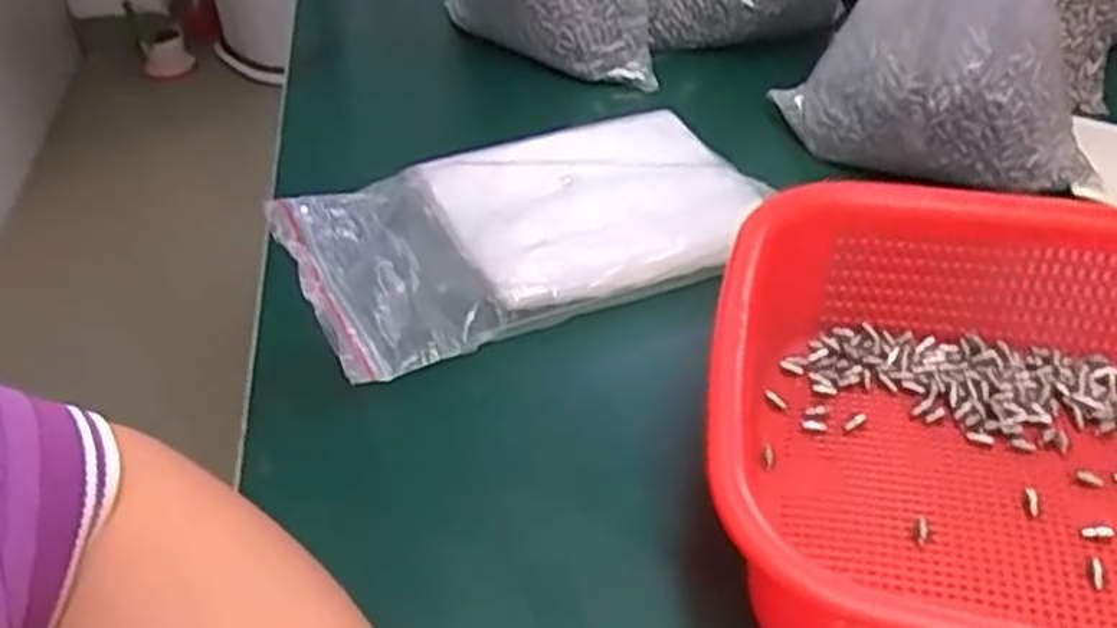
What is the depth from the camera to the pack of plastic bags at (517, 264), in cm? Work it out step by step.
Edge pixels: (302, 296), (764, 183)
Physical span across the line of sight ≈ 23.8 cm
Apparent span = √((764 − 302)² + (296 − 183)²) = 476 px
Focal length ≈ 960 px
Depth = focal length × physical span ÷ apparent span = 960 × 23.8 ÷ 476 = 48.0 cm
